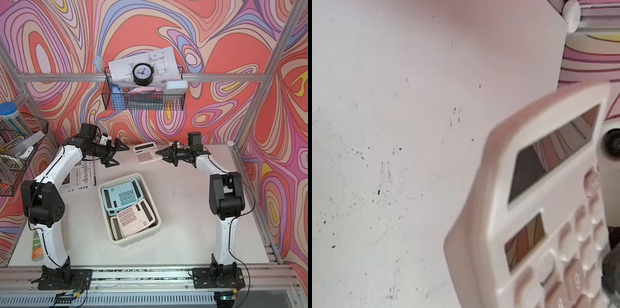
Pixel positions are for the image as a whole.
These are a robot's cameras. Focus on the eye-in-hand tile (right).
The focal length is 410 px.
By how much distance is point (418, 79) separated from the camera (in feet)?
1.30

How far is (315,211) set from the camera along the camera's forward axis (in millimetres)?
306

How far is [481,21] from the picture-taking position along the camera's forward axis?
48.4cm

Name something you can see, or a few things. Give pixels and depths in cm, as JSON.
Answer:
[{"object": "calculator", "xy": [540, 292], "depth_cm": 16.2}]

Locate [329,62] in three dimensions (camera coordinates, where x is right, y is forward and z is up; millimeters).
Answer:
(-102, 305, 61)

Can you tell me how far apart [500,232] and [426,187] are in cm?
29.6

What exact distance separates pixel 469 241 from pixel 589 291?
9.8 centimetres

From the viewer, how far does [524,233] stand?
0.513 ft

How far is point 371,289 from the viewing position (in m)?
0.37

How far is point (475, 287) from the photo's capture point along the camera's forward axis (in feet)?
0.47

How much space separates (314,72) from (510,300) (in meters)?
0.22

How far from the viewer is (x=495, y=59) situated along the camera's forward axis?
524 millimetres

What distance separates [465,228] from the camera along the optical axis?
0.470 feet

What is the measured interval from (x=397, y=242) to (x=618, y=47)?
54.8 centimetres

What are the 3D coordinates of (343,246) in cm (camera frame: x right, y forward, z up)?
(-10.6, 33.6, -7.5)
